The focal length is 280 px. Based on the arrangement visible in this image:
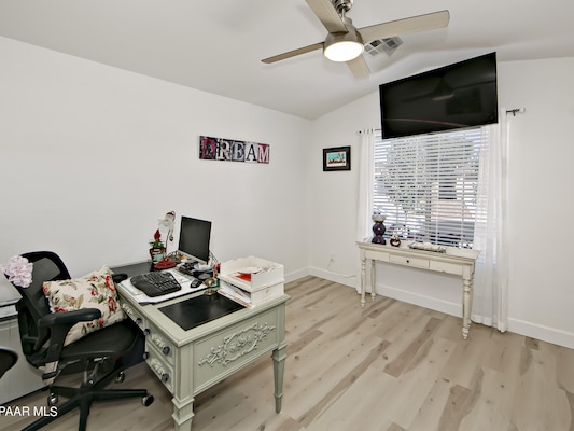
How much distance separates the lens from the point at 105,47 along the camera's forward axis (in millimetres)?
2182

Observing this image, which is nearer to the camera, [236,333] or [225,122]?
[236,333]

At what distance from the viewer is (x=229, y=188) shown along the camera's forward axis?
3.34m

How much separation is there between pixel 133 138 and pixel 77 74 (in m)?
0.57

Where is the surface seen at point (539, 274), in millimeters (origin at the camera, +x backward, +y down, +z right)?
(-2463, 548, 2354)

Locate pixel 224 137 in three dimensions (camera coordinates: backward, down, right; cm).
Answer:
(-323, -89, -70)

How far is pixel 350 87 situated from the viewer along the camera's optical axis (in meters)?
3.23

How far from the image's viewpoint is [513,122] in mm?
2526

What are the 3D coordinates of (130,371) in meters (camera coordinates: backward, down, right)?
(-2.22, 1.20, -1.19)

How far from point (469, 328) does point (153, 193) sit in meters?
3.33

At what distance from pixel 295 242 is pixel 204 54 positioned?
8.68 ft

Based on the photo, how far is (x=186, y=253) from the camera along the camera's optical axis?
235 centimetres

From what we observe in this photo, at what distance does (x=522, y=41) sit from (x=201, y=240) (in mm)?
2988

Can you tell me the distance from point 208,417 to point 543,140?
11.3ft

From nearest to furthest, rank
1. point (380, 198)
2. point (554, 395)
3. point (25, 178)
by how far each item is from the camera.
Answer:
point (554, 395)
point (25, 178)
point (380, 198)

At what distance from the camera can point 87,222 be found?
93.7 inches

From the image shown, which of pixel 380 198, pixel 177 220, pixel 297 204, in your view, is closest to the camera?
pixel 177 220

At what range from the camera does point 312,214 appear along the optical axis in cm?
435

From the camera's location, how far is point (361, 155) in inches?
141

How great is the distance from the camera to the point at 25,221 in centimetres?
213

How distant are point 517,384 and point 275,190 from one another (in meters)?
3.07

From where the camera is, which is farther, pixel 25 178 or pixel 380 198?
pixel 380 198

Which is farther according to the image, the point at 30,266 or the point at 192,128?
the point at 192,128
